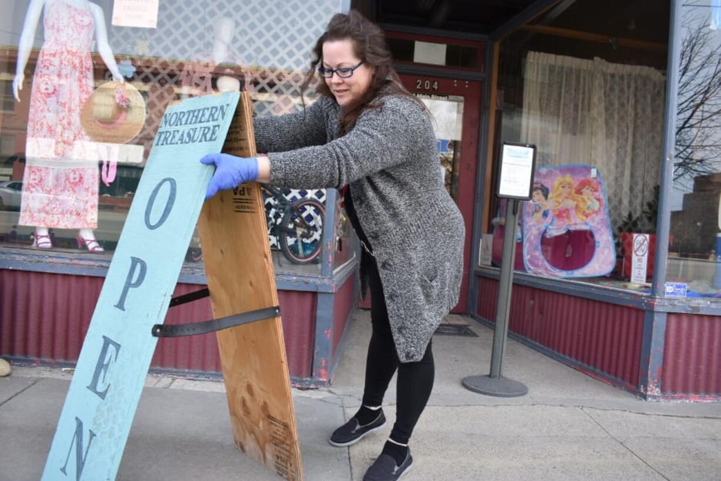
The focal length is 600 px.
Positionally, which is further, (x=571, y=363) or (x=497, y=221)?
(x=497, y=221)

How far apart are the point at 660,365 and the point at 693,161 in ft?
4.20

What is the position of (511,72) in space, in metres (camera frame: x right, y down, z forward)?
(1.44, -1.60, 5.68)

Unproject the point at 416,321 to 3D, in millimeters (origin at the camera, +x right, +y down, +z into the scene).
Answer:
(202, 296, 2166)

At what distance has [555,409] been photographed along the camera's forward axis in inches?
134

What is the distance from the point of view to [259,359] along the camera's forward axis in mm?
2174

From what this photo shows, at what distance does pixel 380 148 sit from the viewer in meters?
1.95

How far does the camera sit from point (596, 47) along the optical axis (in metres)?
4.84

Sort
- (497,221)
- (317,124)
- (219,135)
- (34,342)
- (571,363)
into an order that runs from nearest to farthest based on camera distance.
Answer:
(219,135), (317,124), (34,342), (571,363), (497,221)

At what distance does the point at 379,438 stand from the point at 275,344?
1.01 meters

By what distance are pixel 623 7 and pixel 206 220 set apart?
373 centimetres

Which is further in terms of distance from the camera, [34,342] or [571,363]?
[571,363]

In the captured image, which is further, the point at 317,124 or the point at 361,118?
the point at 317,124

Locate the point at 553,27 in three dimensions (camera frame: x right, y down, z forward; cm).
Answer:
(167, -185, 519)

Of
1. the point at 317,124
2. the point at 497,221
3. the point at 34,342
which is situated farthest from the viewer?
the point at 497,221

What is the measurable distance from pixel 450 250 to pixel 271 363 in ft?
2.54

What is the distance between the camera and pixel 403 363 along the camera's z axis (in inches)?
89.9

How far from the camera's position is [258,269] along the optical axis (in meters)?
2.05

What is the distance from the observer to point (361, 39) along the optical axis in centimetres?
206

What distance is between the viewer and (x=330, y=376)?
353cm

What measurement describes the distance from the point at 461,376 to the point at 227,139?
2524 millimetres

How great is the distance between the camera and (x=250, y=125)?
1.93m

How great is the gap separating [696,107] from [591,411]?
6.53ft
